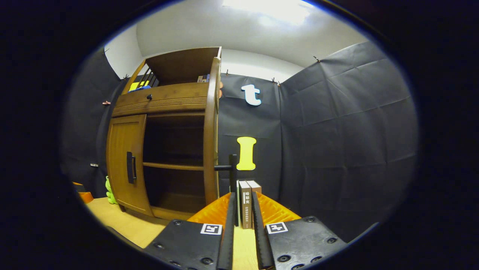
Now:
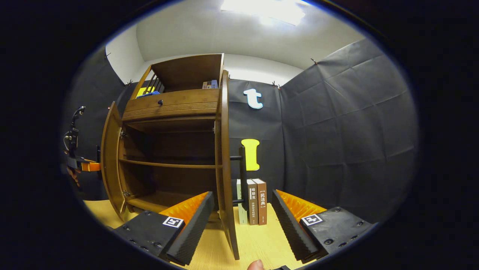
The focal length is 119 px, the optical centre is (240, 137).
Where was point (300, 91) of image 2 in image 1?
[300, 89]
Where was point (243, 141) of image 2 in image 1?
[239, 139]
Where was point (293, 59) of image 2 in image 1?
[295, 56]
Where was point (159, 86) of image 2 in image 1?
[154, 81]
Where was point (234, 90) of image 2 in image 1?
[232, 85]
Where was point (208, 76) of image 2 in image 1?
[203, 70]
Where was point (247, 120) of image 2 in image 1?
[244, 117]
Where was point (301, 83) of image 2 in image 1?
[302, 80]
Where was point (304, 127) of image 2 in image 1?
[304, 126]
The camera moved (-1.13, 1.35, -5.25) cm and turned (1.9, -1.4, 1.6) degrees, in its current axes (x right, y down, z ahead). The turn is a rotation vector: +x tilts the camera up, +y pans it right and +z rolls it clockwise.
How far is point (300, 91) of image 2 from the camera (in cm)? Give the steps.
Same point in image 1: (300, 89)
Lens distortion: too large to triangulate
Depth ~ 99.9 cm
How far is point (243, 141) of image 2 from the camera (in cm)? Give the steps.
Same point in image 1: (239, 139)
Lens distortion: small
With the camera's turn undone = (239, 139) rotated by (-1.9, 1.4, -1.6) degrees = (242, 143)
Parallax in y = 143 - 141 = 2 px, too small to triangulate
Depth ~ 111.3 cm
